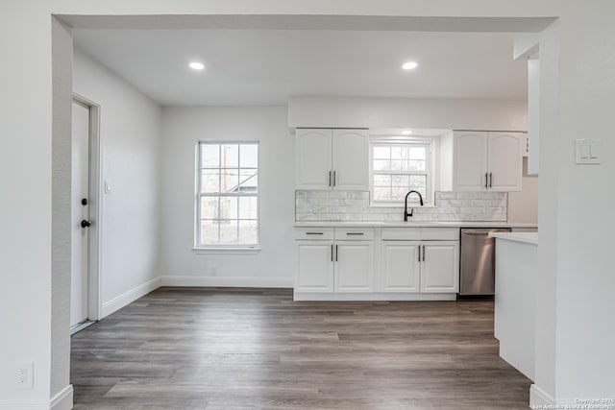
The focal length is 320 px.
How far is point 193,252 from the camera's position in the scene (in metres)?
4.39

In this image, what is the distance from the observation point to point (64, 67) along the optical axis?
1665 millimetres

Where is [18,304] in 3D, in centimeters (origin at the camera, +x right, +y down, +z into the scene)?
(-143, 50, 158)

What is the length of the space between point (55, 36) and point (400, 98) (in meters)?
3.39

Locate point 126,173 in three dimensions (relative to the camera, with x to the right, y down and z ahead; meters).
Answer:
(-2.02, -0.35, 3.56)

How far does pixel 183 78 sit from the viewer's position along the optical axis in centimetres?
337

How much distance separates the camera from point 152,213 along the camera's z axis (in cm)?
416

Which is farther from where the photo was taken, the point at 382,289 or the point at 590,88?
the point at 382,289

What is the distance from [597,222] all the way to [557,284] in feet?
1.23

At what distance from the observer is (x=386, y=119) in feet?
13.0

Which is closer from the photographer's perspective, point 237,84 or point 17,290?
point 17,290

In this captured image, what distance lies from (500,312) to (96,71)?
410 centimetres

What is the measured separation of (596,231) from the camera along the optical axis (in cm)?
162

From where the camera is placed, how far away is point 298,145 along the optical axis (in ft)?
12.9

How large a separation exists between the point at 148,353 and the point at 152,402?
660 mm

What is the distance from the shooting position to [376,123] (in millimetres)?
3959

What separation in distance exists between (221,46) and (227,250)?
8.58ft

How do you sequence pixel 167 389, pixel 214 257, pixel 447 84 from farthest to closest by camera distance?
pixel 214 257, pixel 447 84, pixel 167 389

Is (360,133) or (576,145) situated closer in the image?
(576,145)

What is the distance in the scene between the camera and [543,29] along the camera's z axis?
1700 mm

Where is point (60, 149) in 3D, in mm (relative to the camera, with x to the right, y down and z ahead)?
(-1278, -288, 1647)

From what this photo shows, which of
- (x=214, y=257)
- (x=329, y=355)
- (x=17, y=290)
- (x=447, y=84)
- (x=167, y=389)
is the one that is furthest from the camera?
(x=214, y=257)

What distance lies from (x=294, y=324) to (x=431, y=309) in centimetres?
156
